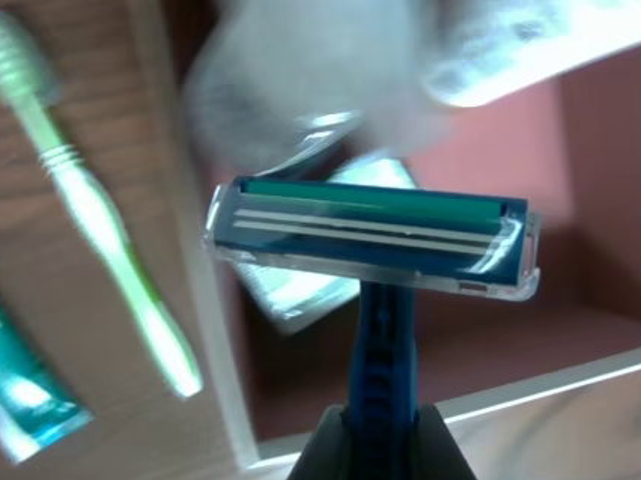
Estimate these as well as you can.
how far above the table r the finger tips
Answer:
0.165 m.
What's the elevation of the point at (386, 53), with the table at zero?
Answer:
0.106 m.
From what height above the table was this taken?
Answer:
0.255 m.
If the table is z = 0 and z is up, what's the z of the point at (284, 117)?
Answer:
0.108 m.
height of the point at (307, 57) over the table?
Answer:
0.113 m.
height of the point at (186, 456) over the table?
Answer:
0.000 m.
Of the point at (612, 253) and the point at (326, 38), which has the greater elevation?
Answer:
The point at (326, 38).
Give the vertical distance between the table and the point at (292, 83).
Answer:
0.112 m.
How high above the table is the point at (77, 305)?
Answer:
0.000 m.
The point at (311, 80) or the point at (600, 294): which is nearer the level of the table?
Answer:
The point at (600, 294).
